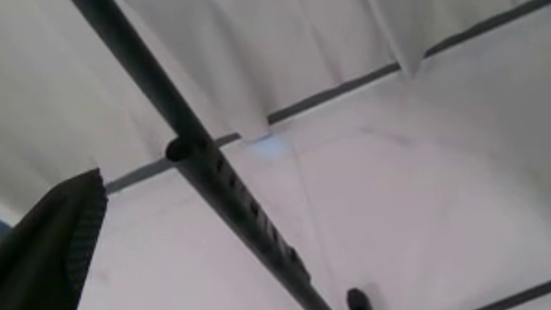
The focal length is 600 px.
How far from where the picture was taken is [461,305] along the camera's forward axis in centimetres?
108.2

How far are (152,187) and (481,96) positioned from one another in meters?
0.816

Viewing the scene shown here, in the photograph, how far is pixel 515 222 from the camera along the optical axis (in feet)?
3.734

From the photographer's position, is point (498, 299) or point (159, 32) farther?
point (159, 32)

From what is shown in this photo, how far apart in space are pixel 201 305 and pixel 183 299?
0.049 m

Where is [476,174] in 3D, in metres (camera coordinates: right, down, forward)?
(0.414, 0.041, 1.225)

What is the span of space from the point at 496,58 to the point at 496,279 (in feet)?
1.763

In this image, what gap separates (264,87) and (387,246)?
0.488 meters

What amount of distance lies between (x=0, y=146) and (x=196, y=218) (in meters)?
0.467

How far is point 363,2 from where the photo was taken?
1331 mm

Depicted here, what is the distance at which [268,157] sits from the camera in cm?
144.7

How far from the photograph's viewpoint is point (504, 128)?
1263mm

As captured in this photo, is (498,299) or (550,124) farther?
(550,124)

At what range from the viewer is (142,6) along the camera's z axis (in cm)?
119.7

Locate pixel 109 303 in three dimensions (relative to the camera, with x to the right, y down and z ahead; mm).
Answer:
(-381, 343, 1368)

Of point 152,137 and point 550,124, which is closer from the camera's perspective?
point 550,124

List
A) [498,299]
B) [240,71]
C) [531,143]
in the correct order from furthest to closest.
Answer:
[240,71], [531,143], [498,299]

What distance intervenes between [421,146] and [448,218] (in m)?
0.191

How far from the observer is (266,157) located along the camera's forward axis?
1.449m

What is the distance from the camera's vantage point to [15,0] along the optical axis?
1.168 metres

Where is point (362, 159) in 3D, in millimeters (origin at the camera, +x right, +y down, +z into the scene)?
(196, 12, 1346)

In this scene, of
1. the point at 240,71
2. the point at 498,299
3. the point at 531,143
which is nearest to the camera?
the point at 498,299

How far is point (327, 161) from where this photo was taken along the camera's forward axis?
1.379 m
